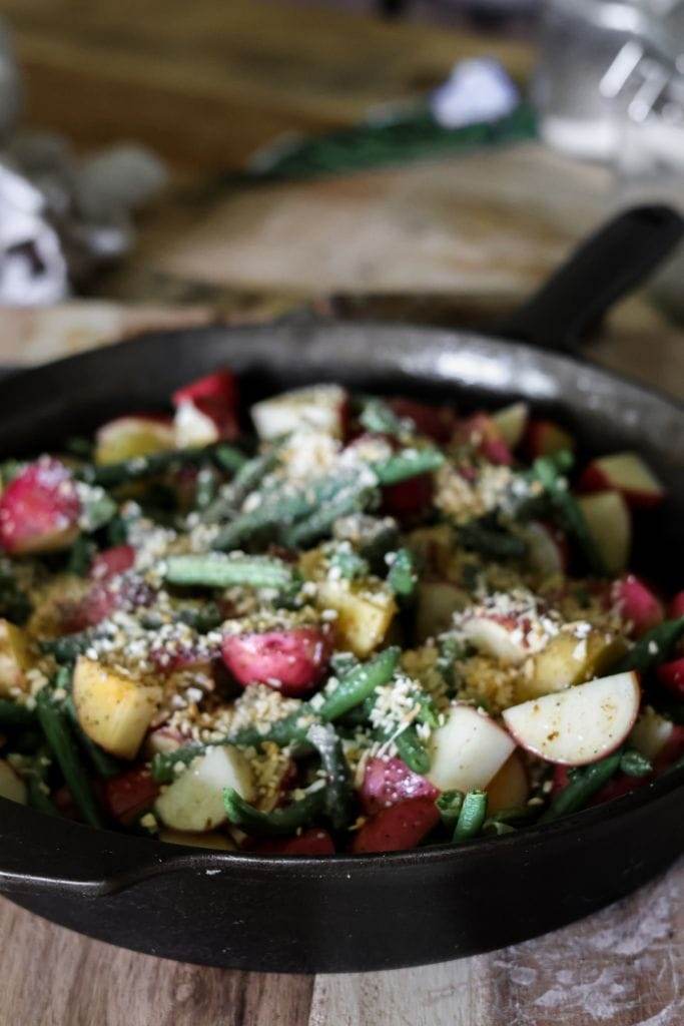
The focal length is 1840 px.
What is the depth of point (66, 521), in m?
0.736
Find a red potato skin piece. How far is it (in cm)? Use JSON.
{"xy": [279, 657], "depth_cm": 64.7}
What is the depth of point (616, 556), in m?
0.768
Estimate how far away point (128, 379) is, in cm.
83.9
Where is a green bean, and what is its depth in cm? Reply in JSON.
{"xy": [330, 705], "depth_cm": 64.3}
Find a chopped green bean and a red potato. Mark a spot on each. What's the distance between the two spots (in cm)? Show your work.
Chopped green bean: at (228, 570), depth ≈ 68.8 cm
Red potato: at (578, 720), depth ≈ 62.5 cm
Offset across the image ≈ 13.2 cm
Depth offset = 68.8 - 62.5 = 6.3 cm
Total distance = √(offset across the image² + depth offset²) = √(13.2² + 6.3²) = 14.6 cm
